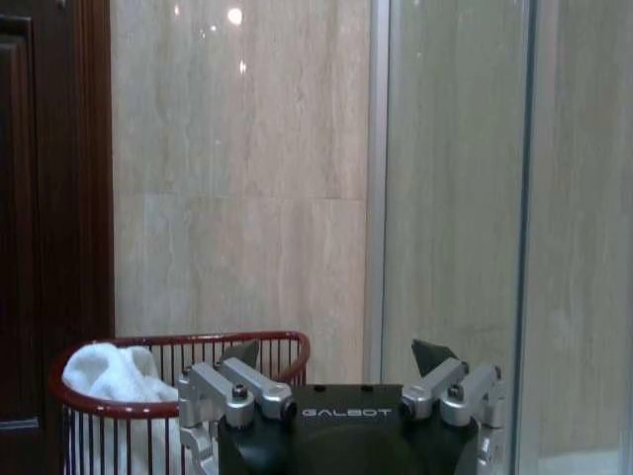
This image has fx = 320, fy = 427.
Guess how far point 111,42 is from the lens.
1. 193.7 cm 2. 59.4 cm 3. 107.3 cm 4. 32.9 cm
2
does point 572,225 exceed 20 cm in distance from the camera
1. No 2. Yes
2
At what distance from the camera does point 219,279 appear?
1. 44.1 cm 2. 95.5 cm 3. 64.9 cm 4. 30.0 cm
3
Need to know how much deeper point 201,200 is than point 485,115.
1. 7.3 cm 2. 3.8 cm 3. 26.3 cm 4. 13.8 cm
3
